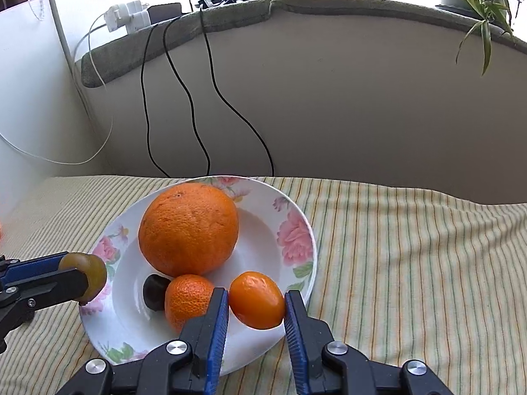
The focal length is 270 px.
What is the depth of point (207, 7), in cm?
31.3
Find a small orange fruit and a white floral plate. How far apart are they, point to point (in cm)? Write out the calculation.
Small orange fruit: pixel (257, 301), depth: about 11.1 cm
White floral plate: pixel (276, 244), depth: about 18.8 cm
Gap in the image plane: about 2.5 cm
Depth gap = 18.8 - 11.1 = 7.7 cm
Straight-line distance = sqrt(gap in the image plane^2 + depth gap^2) = sqrt(2.5^2 + 7.7^2) = 8.1 cm
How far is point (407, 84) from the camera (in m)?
0.278
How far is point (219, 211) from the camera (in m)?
0.168
